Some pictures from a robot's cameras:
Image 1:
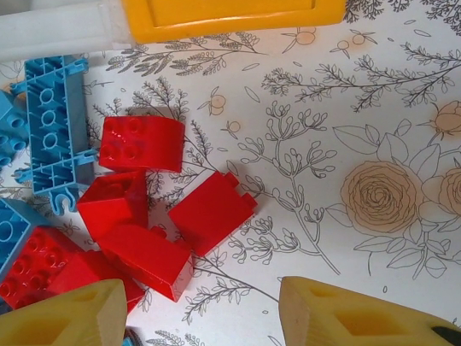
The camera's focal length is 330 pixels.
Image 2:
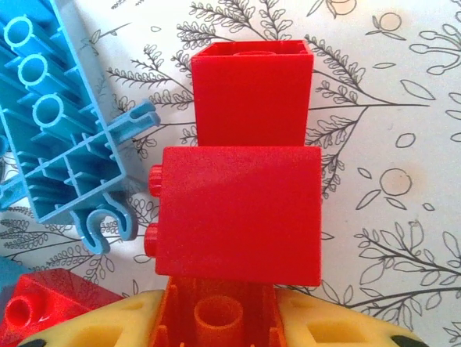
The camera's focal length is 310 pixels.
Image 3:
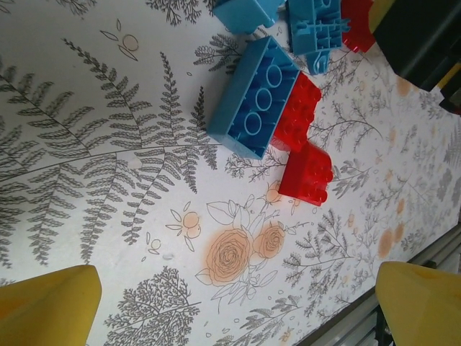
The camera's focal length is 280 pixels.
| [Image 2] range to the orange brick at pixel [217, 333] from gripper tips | 1.5 cm |
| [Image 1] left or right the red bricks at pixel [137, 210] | Left |
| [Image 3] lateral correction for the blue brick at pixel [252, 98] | Right by 0.9 cm |
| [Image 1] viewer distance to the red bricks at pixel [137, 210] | 19.5 cm |
